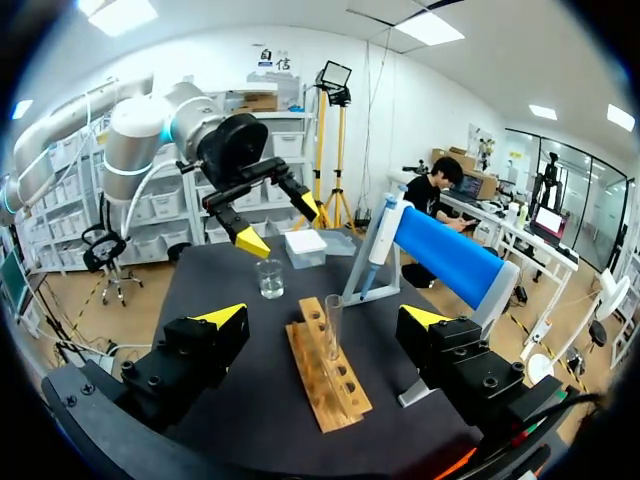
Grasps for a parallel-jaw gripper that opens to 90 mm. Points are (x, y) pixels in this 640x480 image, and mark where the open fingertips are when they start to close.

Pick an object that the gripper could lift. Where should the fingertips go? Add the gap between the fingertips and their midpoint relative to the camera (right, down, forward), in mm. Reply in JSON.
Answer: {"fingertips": [[253, 278], [286, 274]], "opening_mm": 83, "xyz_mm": [-133, 107, 501]}

